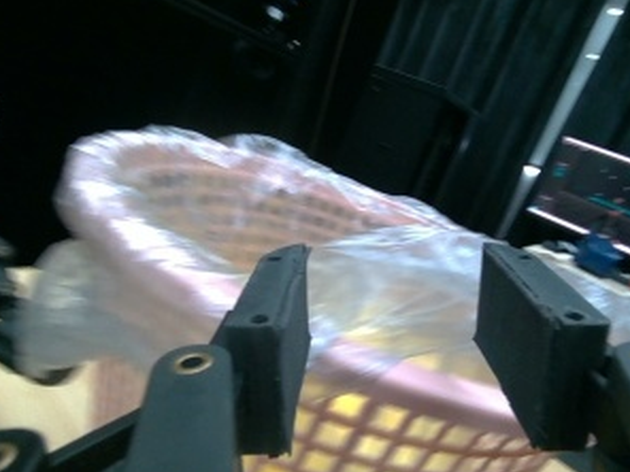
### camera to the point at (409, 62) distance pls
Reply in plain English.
Maybe 2.35 m.

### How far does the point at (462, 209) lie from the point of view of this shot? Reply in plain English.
It's 2.23 m away.

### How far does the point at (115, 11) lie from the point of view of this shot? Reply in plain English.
That's 1.20 m.

